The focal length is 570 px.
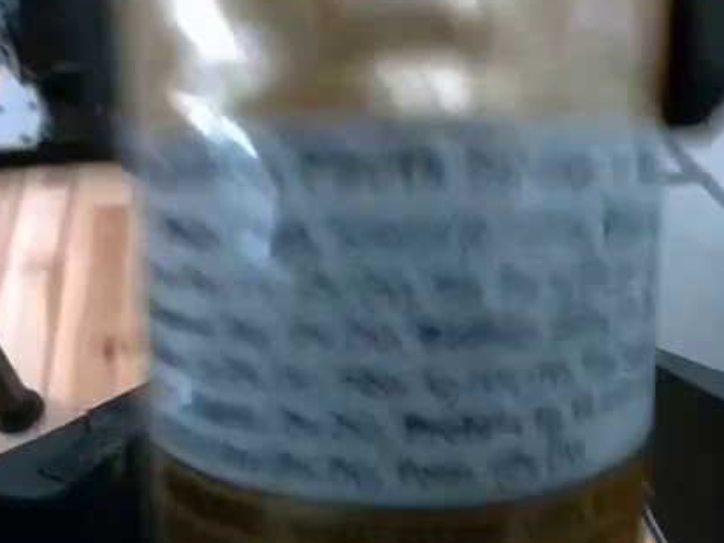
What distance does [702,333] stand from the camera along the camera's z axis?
4.748 feet

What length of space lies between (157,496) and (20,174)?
0.555m

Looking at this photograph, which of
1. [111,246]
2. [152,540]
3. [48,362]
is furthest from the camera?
[111,246]

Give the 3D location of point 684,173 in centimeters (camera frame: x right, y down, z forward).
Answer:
(112.9, -34.5, 194.7)

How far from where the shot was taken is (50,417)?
370 millimetres

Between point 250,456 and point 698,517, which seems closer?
point 250,456

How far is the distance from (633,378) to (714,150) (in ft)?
7.997

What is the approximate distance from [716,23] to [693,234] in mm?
1942

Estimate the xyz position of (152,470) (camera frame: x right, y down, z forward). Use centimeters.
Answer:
(-2.5, 2.4, 7.0)

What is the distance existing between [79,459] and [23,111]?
0.595 meters

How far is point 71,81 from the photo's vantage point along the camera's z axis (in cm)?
49.8

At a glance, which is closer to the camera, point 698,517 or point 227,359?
point 227,359

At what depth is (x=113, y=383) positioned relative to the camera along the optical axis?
391 millimetres

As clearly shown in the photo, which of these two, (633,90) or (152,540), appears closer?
(633,90)

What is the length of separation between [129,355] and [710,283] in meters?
1.643

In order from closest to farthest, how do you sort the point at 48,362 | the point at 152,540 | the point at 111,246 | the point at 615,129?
the point at 615,129
the point at 152,540
the point at 48,362
the point at 111,246

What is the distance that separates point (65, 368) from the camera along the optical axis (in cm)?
39.5

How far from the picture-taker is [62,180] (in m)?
0.529

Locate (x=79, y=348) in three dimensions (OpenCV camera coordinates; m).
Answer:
(-0.199, 0.055, 0.407)

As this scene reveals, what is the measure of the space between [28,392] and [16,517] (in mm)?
365

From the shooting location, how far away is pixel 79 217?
1.635 ft

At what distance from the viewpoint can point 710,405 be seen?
0.256 feet

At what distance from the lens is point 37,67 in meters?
0.455
